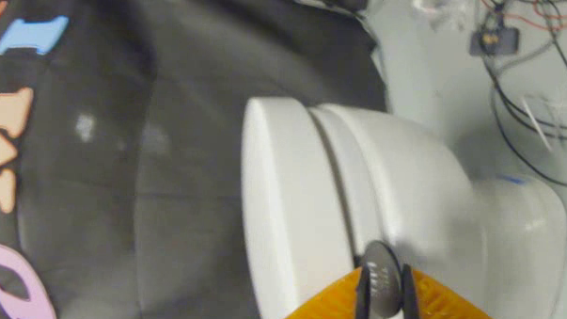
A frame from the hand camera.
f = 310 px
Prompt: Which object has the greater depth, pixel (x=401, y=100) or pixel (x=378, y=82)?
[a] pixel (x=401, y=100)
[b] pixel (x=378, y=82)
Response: b

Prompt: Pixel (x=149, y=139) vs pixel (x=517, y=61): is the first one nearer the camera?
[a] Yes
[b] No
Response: b

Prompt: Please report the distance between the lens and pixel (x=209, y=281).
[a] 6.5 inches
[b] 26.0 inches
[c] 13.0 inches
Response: b

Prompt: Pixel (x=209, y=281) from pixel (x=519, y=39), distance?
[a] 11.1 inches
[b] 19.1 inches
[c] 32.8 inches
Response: c

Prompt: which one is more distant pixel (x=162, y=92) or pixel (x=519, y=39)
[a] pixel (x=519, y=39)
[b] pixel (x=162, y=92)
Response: b

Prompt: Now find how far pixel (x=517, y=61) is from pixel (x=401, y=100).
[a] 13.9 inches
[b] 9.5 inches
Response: a

